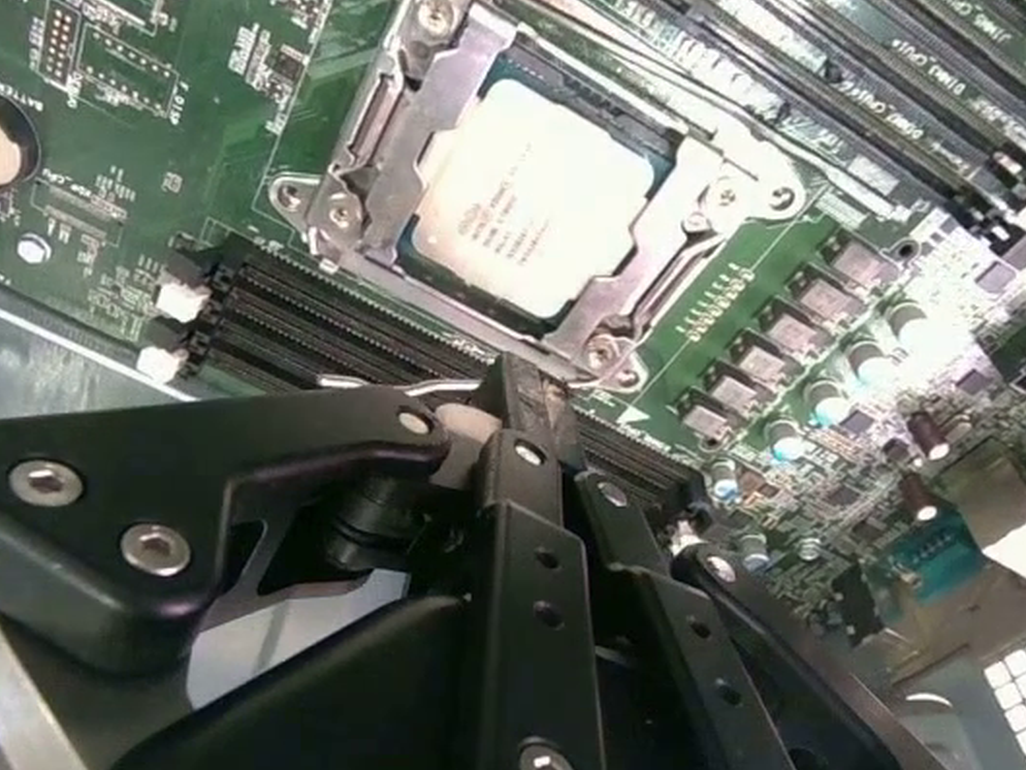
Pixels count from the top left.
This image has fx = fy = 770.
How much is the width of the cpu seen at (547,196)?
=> I'd put it at 4.9 cm.
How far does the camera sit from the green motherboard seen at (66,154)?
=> Depth: 17.7 cm.
